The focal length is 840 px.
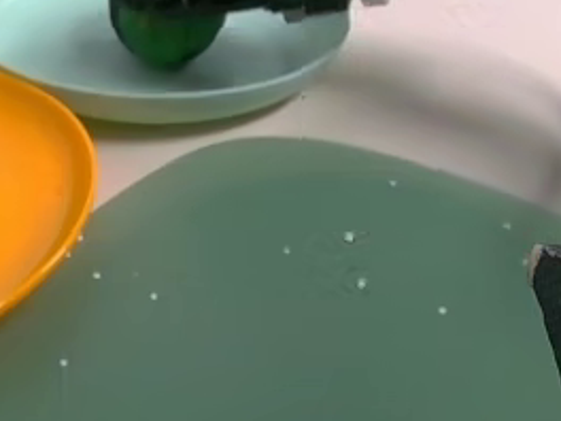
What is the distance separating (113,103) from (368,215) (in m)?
0.111

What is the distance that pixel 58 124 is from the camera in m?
0.321

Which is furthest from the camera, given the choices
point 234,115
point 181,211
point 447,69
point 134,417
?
point 447,69

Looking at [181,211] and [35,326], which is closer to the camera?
[35,326]

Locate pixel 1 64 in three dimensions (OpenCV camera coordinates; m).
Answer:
(-0.120, -0.063, 0.349)

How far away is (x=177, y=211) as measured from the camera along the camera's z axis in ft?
1.006

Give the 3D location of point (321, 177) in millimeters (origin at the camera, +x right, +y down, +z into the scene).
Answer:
(15, -13, 333)

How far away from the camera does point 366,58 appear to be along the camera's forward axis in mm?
428

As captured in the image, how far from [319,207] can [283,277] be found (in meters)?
0.044

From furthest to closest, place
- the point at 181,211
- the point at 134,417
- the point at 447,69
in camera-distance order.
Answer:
the point at 447,69
the point at 181,211
the point at 134,417

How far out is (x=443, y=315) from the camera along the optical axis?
0.898 ft

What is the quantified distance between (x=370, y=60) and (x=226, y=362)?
0.223 meters

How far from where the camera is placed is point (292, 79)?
1.204 feet

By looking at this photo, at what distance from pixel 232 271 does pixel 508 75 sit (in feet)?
0.680

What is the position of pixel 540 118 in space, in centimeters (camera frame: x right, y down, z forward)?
(11.3, -4.1, 39.0)

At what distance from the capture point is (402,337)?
0.865ft

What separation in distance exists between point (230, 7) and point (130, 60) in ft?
0.232

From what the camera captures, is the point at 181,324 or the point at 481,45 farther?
the point at 481,45

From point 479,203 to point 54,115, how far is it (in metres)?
0.166

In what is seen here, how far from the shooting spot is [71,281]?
0.269m

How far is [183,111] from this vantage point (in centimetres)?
34.5

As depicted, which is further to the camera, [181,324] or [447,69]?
[447,69]

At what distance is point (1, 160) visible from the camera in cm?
31.7
